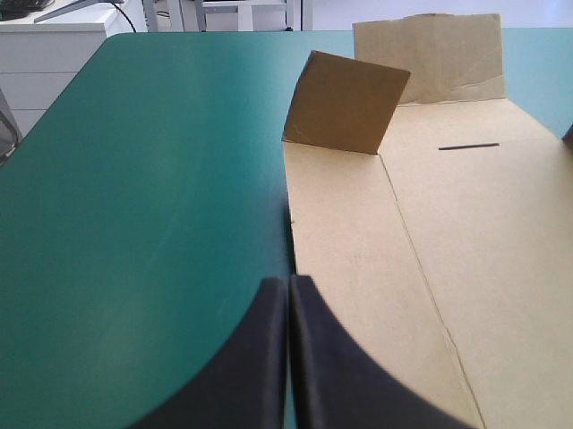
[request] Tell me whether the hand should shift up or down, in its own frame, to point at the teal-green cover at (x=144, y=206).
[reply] In the gripper's frame, the vertical direction toward the teal-green cover at (x=144, y=206) is down.
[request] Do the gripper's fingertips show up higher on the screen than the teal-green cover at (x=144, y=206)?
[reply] No.
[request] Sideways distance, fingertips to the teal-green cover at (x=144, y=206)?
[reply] Laterally, the teal-green cover at (x=144, y=206) lies away from the gripper tips by 12.3 cm left.
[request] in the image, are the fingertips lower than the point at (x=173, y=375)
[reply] No.
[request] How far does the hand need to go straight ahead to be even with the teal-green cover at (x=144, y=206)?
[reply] The forward distance from the fingertips along the tool axis to the teal-green cover at (x=144, y=206) is 26.9 cm.
